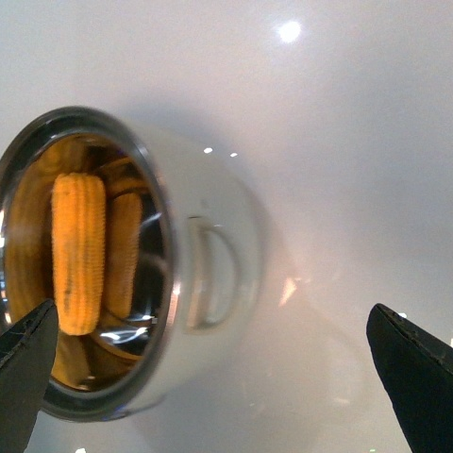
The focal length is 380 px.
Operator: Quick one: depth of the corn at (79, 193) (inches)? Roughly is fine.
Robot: 13 inches, roughly.
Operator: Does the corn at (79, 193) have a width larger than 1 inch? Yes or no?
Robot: yes
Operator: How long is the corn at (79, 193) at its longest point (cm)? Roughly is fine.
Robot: Somewhere around 15 centimeters.
